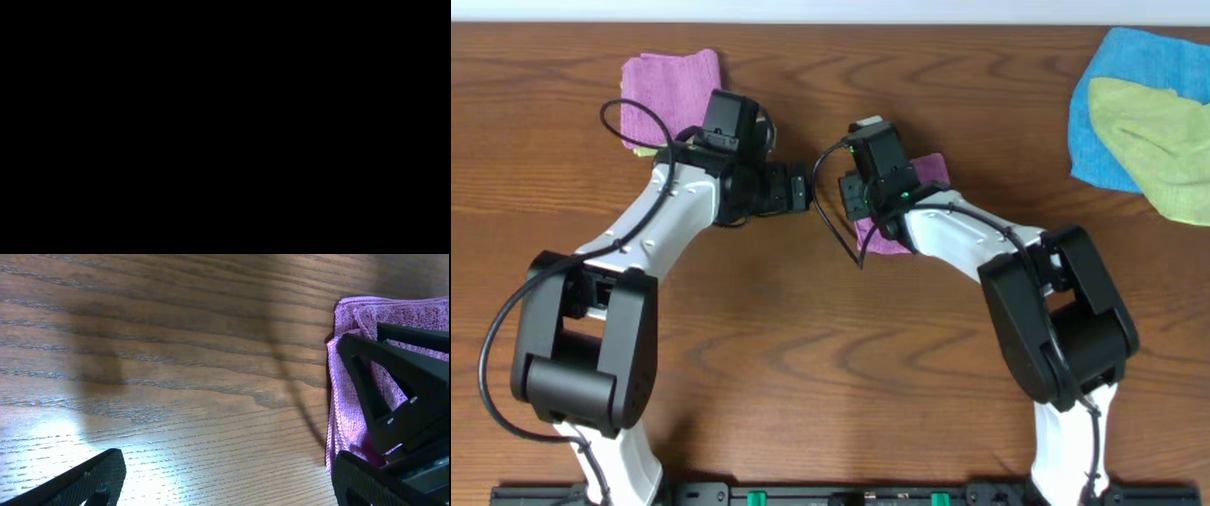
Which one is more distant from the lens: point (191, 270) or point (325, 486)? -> Between point (191, 270) and point (325, 486), the object deeper in the scene is point (325, 486).
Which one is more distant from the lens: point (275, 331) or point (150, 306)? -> Between point (275, 331) and point (150, 306), the object deeper in the scene is point (275, 331).
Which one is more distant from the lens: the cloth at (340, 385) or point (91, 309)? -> Between the cloth at (340, 385) and point (91, 309), the object deeper in the scene is the cloth at (340, 385).
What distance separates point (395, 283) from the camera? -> The range from the camera to point (395, 283) is 19.3 cm.
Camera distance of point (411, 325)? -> From where the picture was taken, point (411, 325) is about 18.0 cm away.
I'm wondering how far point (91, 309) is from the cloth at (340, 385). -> A string stretched from the cloth at (340, 385) to point (91, 309) would measure 17.5 cm.
